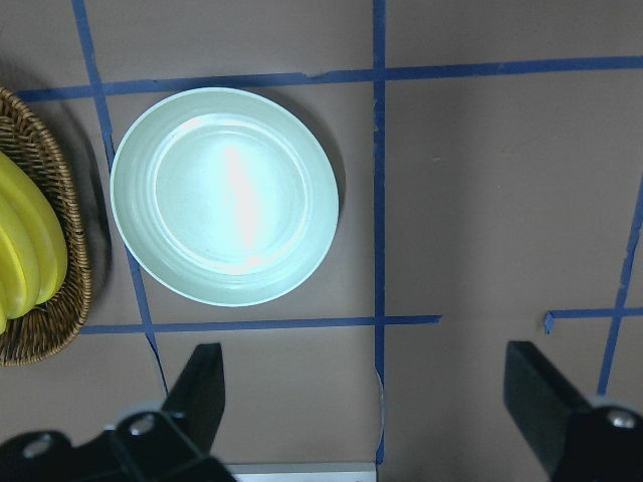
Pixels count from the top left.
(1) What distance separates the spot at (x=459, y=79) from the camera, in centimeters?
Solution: Roughly 38.8 cm from the viewpoint.
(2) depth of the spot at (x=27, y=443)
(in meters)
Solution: The depth is 0.091 m.
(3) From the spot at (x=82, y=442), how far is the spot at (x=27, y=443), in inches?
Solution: About 21.3 in apart.
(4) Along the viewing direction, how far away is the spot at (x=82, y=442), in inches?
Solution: The spot at (x=82, y=442) sits about 21.3 in away.
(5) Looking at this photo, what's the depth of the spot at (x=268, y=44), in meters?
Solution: The camera is 0.380 m from the spot at (x=268, y=44).
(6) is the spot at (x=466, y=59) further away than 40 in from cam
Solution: no
